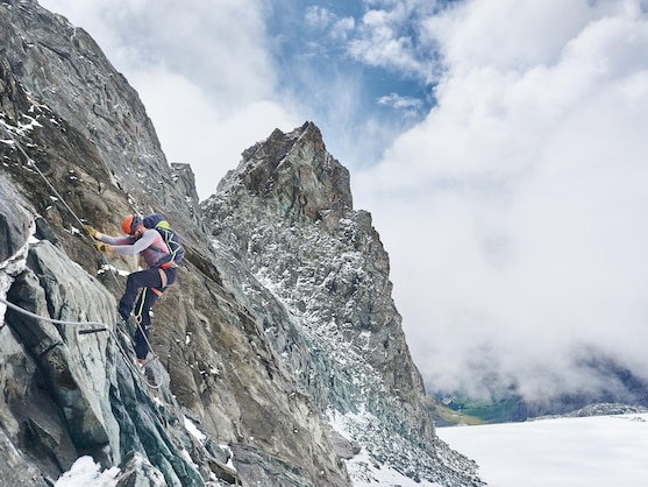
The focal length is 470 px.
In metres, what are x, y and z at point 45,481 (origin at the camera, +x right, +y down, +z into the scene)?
(-3.05, 2.61, 5.16)

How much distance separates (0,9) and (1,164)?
499 inches

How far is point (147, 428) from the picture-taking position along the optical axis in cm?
774

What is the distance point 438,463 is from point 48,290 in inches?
1883

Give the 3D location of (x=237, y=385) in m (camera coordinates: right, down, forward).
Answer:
(-3.31, 5.42, 18.12)

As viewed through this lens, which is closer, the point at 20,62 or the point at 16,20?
the point at 20,62

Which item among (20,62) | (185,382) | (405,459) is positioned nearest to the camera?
(185,382)

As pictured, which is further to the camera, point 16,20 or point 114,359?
point 16,20

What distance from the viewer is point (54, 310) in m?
6.57

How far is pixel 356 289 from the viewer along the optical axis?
6064 centimetres

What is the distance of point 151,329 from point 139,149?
2450 centimetres

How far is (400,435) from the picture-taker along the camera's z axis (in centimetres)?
5003

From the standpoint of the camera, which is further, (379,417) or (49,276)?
(379,417)

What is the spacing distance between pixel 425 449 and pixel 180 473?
162 feet

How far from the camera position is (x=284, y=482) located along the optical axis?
14511mm

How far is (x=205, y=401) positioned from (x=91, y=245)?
19.3 feet

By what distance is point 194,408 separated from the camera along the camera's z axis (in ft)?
44.4

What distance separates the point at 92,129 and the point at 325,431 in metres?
20.6

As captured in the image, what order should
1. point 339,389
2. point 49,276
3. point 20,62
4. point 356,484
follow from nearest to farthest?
point 49,276, point 20,62, point 356,484, point 339,389

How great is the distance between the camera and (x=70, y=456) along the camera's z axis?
5.91 metres

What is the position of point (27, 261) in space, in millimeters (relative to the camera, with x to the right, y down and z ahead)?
(-4172, 253, 6606)

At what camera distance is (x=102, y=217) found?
15116 millimetres

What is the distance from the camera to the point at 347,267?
205ft
